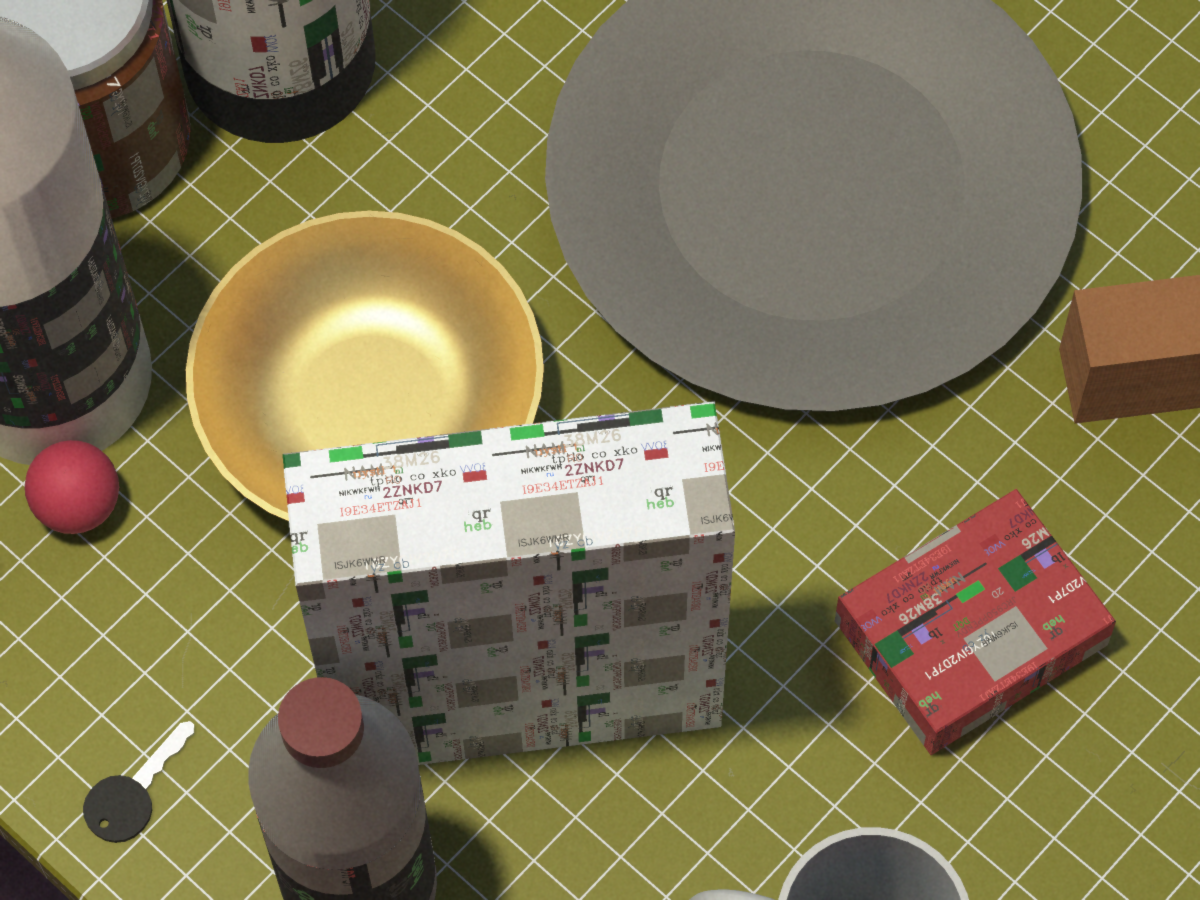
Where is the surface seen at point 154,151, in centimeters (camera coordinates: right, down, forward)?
(-19.5, -13.1, 152.8)

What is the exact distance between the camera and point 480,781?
1453 millimetres

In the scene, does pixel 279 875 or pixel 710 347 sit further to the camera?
pixel 710 347

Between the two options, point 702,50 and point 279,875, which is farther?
point 702,50

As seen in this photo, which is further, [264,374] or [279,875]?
[264,374]

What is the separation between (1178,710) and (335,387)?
38.7cm

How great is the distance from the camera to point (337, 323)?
153.5 cm

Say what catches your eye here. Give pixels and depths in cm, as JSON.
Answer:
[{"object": "plate", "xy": [814, 191], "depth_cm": 156.0}, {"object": "bottle", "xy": [341, 799], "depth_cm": 127.6}]

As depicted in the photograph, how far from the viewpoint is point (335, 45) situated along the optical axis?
152.4cm

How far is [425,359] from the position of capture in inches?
60.15

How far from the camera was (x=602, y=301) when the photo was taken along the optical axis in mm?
1522

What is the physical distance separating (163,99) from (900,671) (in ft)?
1.317

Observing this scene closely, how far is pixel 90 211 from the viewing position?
136.6cm

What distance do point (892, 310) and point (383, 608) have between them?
34.2 cm

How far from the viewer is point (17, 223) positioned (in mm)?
1319

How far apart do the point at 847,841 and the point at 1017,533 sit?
0.619 ft

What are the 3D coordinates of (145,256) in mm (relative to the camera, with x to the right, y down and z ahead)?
(-202, -86, 1554)

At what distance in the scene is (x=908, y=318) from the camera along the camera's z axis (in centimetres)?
152.9
